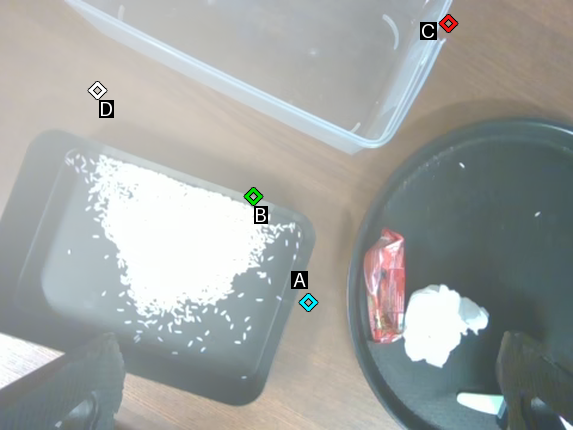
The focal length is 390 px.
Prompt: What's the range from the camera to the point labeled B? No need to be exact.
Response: Around 37cm.

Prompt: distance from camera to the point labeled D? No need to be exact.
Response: 40cm from the camera.

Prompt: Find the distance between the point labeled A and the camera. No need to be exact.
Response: It's 39cm away.

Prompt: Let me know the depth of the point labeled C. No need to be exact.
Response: The camera is 41cm from the point labeled C.

